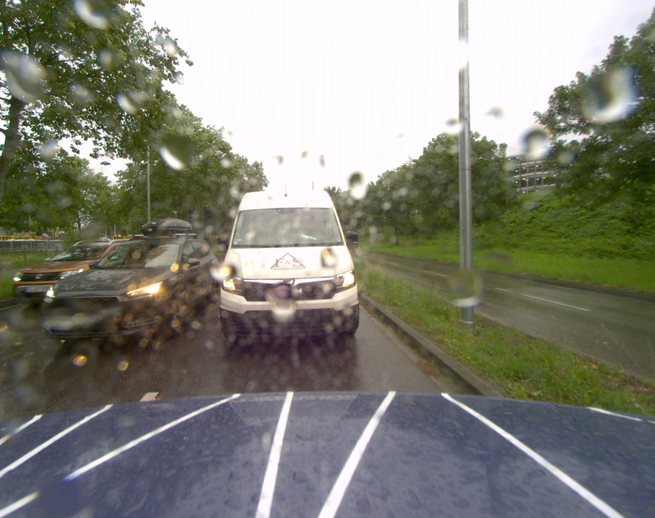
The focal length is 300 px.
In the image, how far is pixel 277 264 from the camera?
4216 mm

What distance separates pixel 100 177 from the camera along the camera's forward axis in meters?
38.4

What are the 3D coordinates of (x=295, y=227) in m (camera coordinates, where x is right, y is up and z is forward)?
(-0.70, 0.64, 6.08)

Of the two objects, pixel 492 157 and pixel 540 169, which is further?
pixel 492 157

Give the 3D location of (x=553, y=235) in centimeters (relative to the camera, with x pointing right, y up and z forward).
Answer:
(1574, 177, 2368)

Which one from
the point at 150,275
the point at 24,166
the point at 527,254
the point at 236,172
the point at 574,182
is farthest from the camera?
the point at 236,172

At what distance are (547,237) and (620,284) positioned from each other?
14.0 metres

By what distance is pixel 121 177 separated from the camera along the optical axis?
65.9ft

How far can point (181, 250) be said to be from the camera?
5.65 meters

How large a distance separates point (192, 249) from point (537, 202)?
1318 inches

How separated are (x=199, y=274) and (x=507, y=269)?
1437 centimetres

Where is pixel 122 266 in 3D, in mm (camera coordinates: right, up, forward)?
(-4344, -159, 5852)

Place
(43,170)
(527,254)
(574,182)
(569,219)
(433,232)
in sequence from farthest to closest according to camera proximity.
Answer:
(433,232) → (569,219) → (527,254) → (574,182) → (43,170)

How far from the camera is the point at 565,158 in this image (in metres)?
11.3

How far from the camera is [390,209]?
127 feet

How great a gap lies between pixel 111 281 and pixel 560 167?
16.3 meters

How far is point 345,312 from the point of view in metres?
3.97

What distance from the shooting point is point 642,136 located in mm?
11077

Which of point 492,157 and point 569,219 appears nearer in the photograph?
point 492,157

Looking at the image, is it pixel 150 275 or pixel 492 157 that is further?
pixel 492 157

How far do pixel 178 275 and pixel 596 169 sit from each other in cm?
1408

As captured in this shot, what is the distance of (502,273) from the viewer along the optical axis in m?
15.4

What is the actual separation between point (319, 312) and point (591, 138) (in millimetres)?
12262
